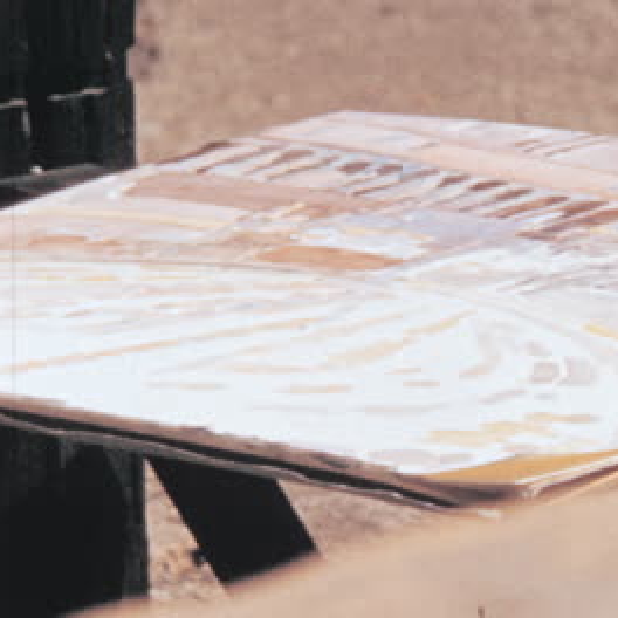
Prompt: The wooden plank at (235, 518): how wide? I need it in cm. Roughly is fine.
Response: I'd say 9 centimeters.

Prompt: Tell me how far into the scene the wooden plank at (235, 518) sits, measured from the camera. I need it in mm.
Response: Depth: 2505 millimeters.

